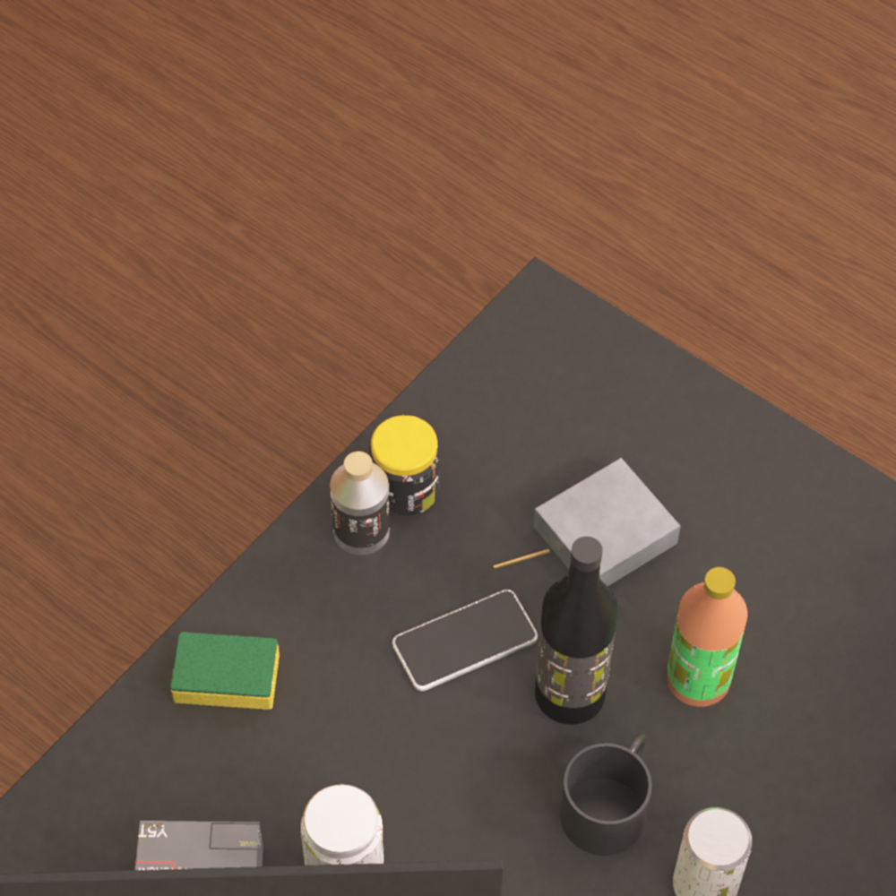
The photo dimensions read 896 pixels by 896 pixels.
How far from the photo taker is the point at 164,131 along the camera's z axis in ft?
12.818

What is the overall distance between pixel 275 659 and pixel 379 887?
0.578m

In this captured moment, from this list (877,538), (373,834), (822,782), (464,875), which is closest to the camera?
(464,875)

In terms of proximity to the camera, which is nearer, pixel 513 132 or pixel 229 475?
pixel 229 475

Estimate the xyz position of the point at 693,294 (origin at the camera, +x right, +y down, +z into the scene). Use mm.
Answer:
(420, -262, 3714)

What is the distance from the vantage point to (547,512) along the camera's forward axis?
2414mm

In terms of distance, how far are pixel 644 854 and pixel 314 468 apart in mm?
1401

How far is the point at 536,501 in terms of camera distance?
2.468m

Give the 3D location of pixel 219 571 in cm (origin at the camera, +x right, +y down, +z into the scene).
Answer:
(-35.8, 19.3, 340.8)

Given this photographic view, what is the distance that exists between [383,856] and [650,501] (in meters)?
0.500

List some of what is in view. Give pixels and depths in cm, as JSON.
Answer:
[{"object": "can", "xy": [712, 854], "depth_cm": 210.5}, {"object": "bottle", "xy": [706, 640], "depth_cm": 220.5}]

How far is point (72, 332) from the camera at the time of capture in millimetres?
3660

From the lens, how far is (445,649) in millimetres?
2354

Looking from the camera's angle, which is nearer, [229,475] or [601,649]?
[601,649]

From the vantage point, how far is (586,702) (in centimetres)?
227.7

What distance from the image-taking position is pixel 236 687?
229.8cm

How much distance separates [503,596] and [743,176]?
5.472 feet

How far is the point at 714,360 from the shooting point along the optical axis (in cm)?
363.8
